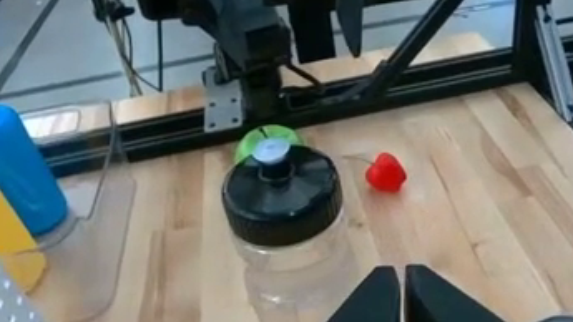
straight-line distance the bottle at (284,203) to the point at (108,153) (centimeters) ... 48.9
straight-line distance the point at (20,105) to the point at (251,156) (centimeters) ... 297.4
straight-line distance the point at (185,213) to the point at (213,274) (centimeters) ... 10.9
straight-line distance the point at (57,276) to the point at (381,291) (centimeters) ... 55.8
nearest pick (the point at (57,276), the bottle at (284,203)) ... bottle at (284,203)
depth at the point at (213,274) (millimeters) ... 538
